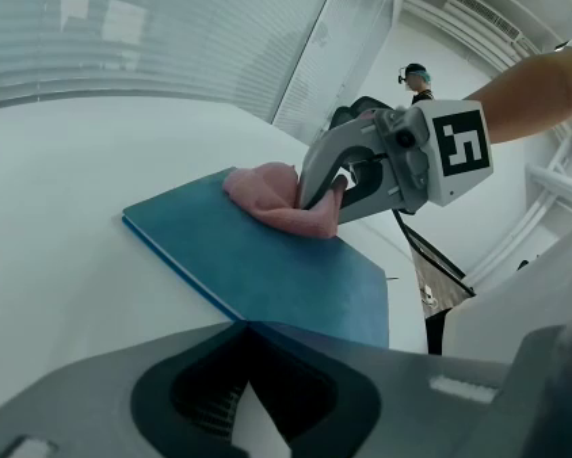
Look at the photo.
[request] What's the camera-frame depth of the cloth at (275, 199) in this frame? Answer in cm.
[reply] About 18.5 centimeters.
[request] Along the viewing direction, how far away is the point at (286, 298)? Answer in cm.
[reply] About 13.9 centimeters from the camera.
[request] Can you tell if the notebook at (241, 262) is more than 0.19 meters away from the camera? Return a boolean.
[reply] False
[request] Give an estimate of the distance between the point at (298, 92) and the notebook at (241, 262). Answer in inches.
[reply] roughly 45.8 inches
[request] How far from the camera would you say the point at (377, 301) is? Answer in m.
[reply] Somewhere near 0.191 meters.
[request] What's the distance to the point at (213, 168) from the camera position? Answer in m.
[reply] Roughly 0.233 meters.
